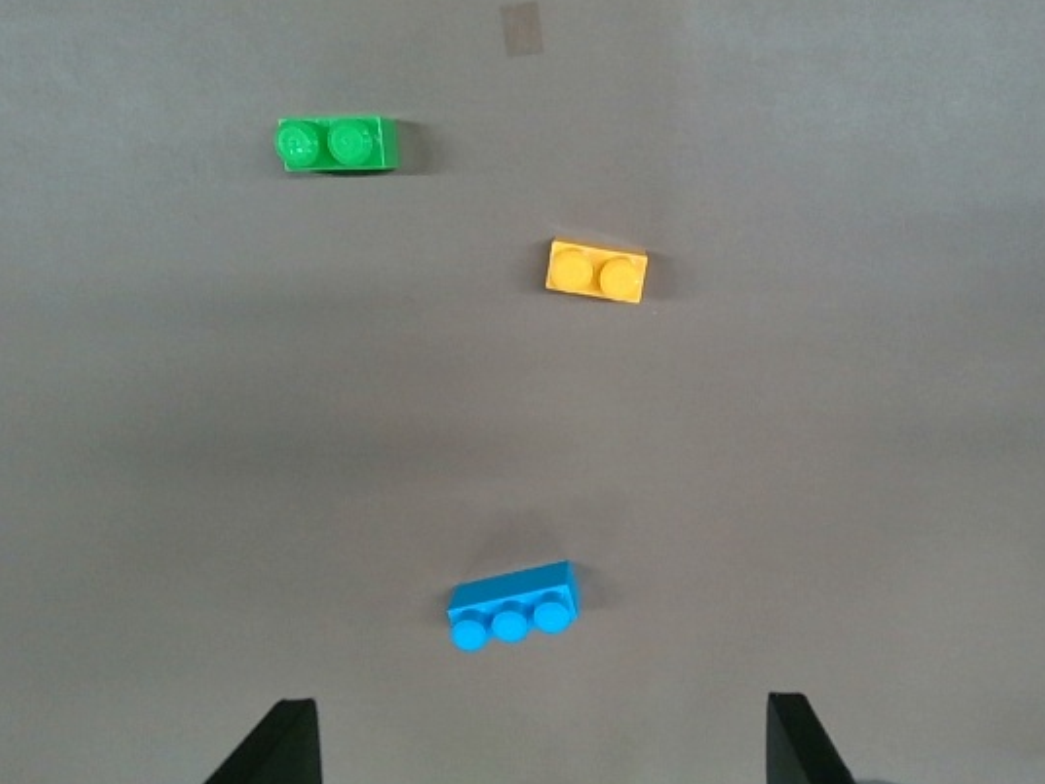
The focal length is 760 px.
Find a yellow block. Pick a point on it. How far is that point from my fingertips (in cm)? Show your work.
Where the fingertips would meet: at (547, 709), depth ~ 16.4 cm
Yellow block: at (581, 270), depth ~ 47.9 cm
Forward = object depth - fingertip depth = 47.9 - 16.4 = 31.5 cm
Right of the fingertips ~ 0.2 cm
Down from the fingertips ~ -16.0 cm
Straight-line distance = sqrt(forward**2 + right**2 + down**2) = sqrt(31.5**2 + 0.2**2 + (-16.0)**2) = 35.3 cm
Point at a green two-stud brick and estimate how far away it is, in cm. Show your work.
Position in the image: (312, 143)
Opposite edges: (275, 143), (396, 143)
Size in the image = 396 - 275 = 121 px
Actual size ~ 7.1 cm
Distance from the camera = focal length * actual size / size in the image = 760 * 7.1 / 121 = 44.6 cm
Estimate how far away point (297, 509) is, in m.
0.58
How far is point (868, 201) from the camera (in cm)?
51.1
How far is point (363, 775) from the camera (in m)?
0.67
